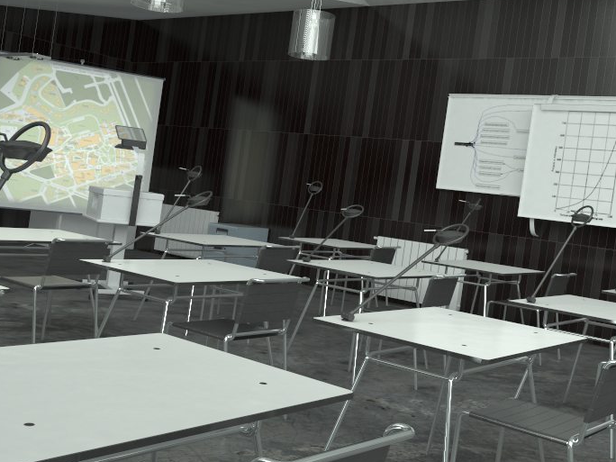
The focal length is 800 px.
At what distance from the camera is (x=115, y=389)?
1691mm

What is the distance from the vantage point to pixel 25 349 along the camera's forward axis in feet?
6.37

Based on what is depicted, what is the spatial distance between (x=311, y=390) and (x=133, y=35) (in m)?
10.4

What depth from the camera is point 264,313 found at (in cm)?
369

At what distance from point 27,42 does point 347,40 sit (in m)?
4.16

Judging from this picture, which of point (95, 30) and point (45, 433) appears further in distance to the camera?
point (95, 30)

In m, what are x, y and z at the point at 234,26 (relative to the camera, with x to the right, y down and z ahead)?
(-0.95, -2.65, 10.25)

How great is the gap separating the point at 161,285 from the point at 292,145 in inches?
222

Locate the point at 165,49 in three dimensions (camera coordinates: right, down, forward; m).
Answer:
(-1.99, -2.52, 11.04)

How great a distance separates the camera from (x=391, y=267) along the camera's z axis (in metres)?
5.34

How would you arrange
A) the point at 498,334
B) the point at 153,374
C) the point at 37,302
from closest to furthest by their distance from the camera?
the point at 153,374
the point at 498,334
the point at 37,302

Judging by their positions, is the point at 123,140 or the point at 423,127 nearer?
the point at 123,140

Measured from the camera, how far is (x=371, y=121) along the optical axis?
8826mm

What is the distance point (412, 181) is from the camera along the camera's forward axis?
8457 millimetres

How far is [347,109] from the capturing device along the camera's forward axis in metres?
9.05

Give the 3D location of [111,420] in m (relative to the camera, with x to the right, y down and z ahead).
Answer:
(-0.36, 0.35, 1.49)

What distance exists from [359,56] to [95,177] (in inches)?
139

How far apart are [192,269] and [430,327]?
1421mm

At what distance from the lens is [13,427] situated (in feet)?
4.57

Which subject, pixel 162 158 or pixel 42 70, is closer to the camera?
pixel 42 70

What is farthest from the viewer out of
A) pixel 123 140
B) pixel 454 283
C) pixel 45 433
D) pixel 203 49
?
pixel 203 49

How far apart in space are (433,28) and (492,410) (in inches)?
246

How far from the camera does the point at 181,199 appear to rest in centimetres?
1065
